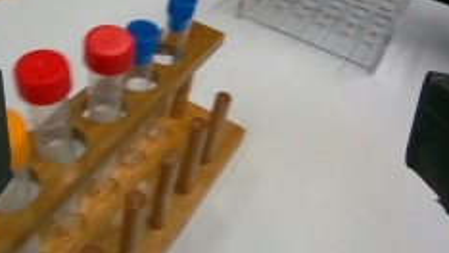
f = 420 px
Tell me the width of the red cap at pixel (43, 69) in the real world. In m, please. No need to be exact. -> 0.02 m.
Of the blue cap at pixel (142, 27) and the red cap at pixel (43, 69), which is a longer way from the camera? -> The blue cap.
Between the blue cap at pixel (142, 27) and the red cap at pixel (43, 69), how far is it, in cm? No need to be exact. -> 6 cm.
